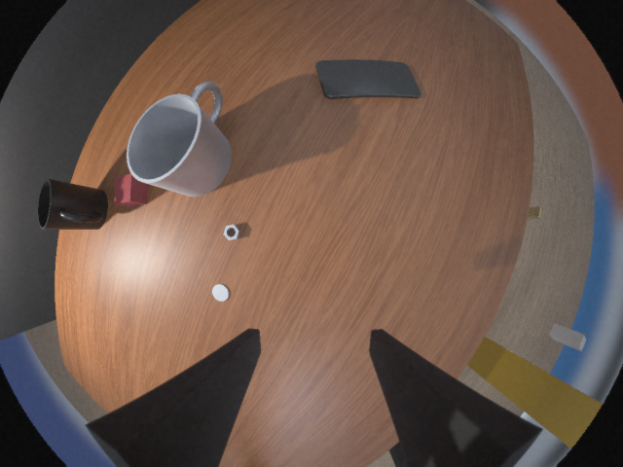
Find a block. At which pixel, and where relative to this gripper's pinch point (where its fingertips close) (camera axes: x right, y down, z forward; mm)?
[129,192], offset (-221, -112, 76)

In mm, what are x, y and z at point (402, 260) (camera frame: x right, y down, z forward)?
(108, 32, 232)

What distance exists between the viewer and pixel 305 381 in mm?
230

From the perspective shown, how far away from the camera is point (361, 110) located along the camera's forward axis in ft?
0.747

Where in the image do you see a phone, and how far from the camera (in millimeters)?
(366, 79), 219 millimeters

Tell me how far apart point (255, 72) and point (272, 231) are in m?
0.221

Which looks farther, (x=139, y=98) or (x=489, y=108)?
(x=489, y=108)

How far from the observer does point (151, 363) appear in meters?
0.221

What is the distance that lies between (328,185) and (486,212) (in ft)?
0.798

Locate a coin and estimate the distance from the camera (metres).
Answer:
(220, 292), 0.222 metres

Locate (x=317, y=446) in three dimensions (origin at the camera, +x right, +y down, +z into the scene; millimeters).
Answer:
(11, 372, 233)

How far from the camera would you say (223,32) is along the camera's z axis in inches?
8.57

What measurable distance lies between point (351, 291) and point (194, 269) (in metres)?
0.188

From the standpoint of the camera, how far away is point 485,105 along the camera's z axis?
23.6 centimetres

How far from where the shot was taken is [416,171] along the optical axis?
23.1 centimetres

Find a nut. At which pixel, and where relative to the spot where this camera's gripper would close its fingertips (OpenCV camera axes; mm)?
[228, 232], offset (-94, -64, 113)

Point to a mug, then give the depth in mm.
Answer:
[172,140], 199 mm

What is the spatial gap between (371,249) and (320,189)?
0.289 feet

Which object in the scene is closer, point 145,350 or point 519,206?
point 145,350

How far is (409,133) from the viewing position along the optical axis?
230 mm

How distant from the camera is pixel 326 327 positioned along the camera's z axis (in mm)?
229
